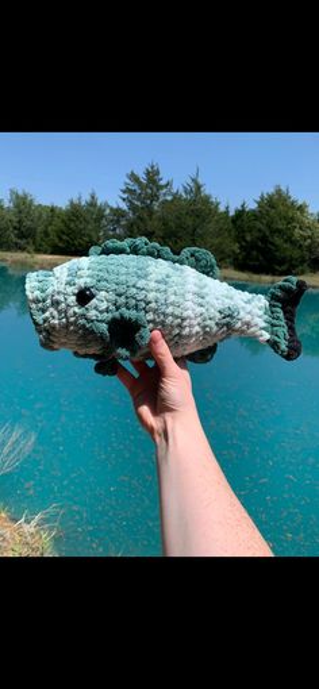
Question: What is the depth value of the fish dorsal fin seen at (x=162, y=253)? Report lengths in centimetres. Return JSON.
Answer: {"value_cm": 124}

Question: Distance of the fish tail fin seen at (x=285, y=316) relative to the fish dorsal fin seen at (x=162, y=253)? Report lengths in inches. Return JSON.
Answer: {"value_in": 7}

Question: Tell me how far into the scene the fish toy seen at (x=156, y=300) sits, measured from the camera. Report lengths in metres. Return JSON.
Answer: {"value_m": 1.19}

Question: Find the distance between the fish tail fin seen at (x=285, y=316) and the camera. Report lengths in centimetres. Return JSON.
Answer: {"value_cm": 124}

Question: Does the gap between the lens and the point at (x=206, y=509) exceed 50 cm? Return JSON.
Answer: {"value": true}

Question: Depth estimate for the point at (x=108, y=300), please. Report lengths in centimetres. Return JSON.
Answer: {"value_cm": 119}

